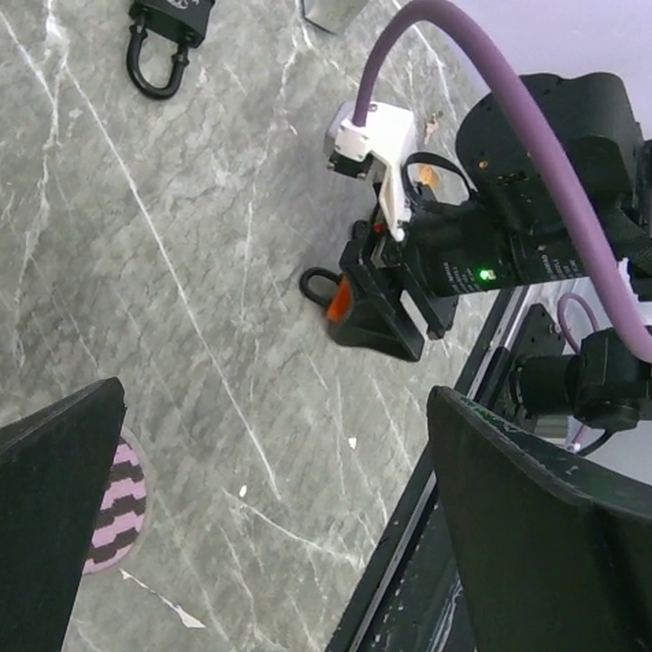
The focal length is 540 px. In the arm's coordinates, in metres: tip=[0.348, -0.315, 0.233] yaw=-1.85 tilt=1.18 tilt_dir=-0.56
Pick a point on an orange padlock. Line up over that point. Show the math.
Orange padlock: at (337, 299)
Spot straight below the gripper: (86, 421)
Error right in the image ≈ 0.178 m
Error up in the image ≈ 0.102 m
Image right, in the arm's axes = (cos(yaw), sin(yaw)) = (cos(-1.85), sin(-1.85)) = (-0.276, -0.961)
Image up, in the arm's axes = (-sin(yaw), cos(yaw)) = (0.961, -0.276)
Move = error right × image right + error up × image up = 0.178 × (-0.276, -0.961) + 0.102 × (0.961, -0.276) = (0.049, -0.199) m
New position = tip + move = (0.348, -0.315) + (0.049, -0.199) = (0.397, -0.514) m
Length of the move = √(0.049² + (-0.199)²) = 0.205 m
Lined up before the move (within 0.02 m)? 0.205 ≥ 0.02, so no
